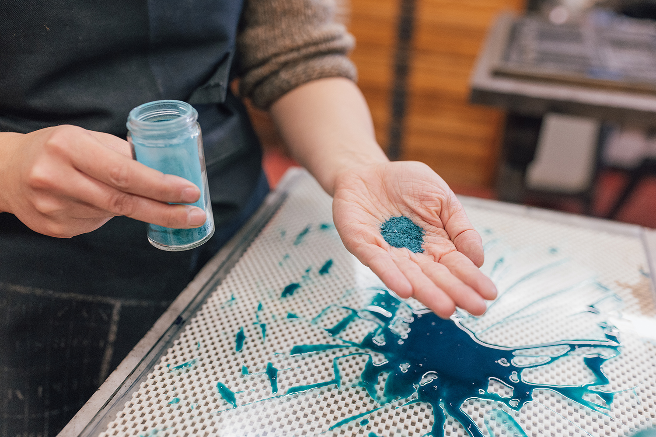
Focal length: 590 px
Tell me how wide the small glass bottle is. ~1.7 inches
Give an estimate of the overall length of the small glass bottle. ~3.9 inches
